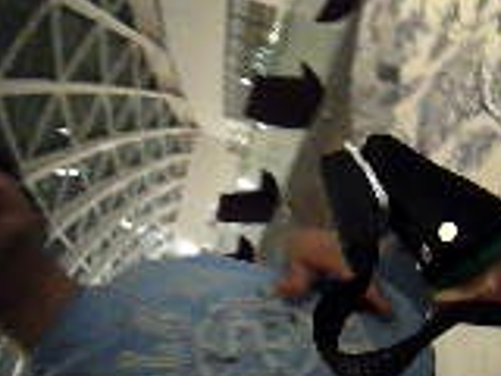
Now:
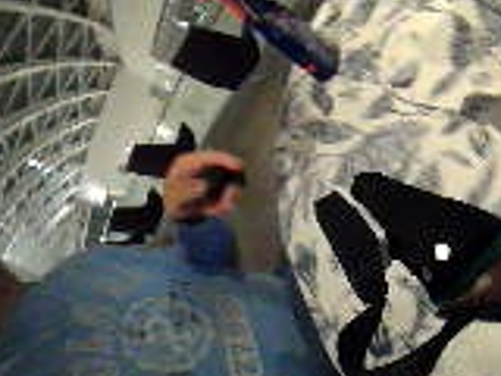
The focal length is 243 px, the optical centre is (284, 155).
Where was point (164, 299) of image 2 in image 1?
[252, 298]
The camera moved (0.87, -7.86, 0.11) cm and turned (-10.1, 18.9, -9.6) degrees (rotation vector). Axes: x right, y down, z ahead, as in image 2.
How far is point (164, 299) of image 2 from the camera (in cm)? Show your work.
Match in image 1: (252, 298)
Lens distortion: too large to triangulate
Depth: about 25.6 cm
